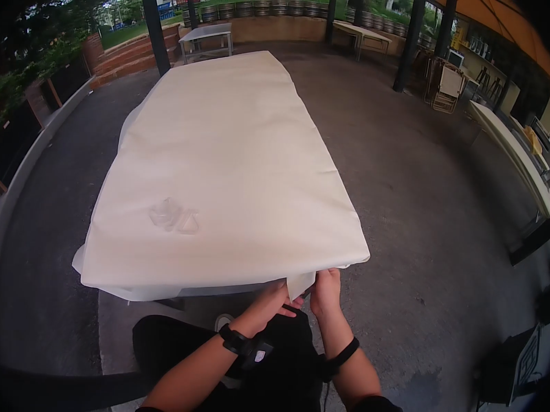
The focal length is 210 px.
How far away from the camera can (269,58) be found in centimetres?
87.6

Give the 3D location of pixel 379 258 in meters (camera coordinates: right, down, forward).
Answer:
(0.507, 0.252, 0.912)

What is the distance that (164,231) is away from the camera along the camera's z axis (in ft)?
1.168

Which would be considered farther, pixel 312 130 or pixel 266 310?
pixel 312 130

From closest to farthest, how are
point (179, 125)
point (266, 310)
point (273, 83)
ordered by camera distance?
point (266, 310) < point (179, 125) < point (273, 83)

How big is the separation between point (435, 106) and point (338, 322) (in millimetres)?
3022

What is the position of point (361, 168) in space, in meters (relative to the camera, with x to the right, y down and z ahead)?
(0.522, -0.227, 1.185)

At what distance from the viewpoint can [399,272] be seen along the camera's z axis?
0.872 meters

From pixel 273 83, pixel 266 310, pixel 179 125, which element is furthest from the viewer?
pixel 273 83

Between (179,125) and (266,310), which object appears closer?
(266,310)

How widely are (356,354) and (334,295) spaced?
0.447ft

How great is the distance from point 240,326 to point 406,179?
1351 mm

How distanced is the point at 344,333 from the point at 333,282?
0.105m

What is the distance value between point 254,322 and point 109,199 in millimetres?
439

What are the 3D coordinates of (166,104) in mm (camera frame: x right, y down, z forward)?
(-397, -377, 637)

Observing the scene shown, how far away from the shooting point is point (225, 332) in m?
0.298

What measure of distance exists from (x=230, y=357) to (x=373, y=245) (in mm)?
868

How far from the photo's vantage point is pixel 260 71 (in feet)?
2.540

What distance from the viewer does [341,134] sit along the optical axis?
1.327 metres

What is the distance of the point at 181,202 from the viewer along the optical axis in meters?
0.389

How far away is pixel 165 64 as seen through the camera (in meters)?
1.448

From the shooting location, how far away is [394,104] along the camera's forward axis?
184.2cm
